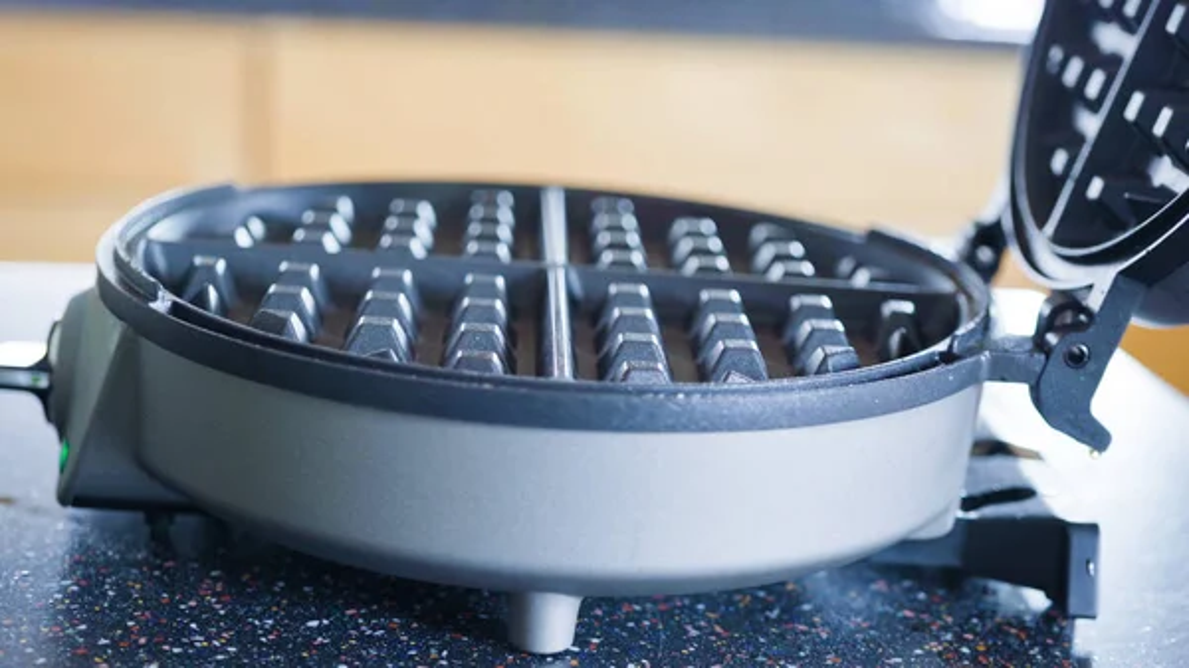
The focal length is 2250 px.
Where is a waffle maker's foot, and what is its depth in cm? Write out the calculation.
Position in the image: (541, 621)
Endpoints: (508, 623), (577, 619)
Apparent size = √((577 - 508)² + (623 - 619)²) = 69 px
Physical size ≈ 1.4 cm
Depth = focal length · physical size / apparent size = 2250 · 1.4 / 69 = 45.7 cm
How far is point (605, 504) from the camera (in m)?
0.43
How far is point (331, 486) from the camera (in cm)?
43.6
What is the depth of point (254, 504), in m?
0.45
